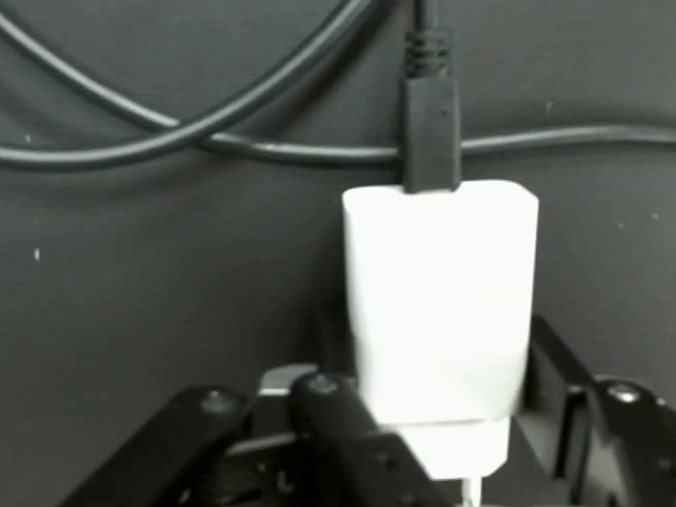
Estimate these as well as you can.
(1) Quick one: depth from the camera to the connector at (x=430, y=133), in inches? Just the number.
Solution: 5.7
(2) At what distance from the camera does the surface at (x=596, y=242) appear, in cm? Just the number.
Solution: 17.8
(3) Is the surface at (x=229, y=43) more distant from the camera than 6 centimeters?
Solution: Yes
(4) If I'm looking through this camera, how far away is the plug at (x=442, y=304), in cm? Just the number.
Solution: 14.8
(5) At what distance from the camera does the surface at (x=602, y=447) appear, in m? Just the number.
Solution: 0.111
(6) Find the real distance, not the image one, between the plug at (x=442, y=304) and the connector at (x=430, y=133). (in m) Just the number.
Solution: 0.035
